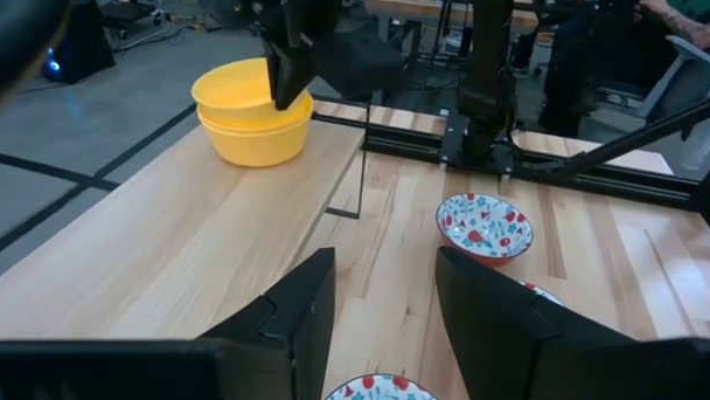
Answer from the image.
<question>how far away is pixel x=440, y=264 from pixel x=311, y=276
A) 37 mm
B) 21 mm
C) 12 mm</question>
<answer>A) 37 mm</answer>
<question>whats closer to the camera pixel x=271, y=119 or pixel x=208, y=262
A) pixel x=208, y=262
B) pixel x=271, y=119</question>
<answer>A) pixel x=208, y=262</answer>
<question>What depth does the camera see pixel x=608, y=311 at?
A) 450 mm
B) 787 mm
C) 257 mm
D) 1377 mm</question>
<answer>A) 450 mm</answer>
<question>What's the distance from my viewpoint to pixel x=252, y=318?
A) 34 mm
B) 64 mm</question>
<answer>B) 64 mm</answer>
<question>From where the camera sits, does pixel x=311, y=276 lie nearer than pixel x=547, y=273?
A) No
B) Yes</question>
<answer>B) Yes</answer>
